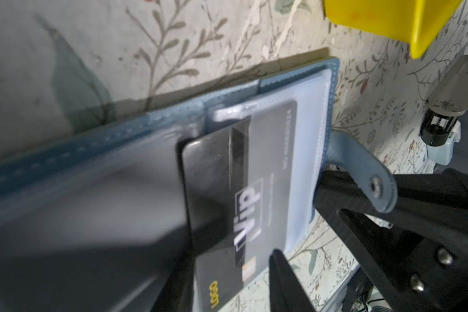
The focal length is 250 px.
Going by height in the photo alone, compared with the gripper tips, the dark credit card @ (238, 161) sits higher.
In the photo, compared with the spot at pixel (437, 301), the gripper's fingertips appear higher.
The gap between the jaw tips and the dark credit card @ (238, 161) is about 0.037 meters.
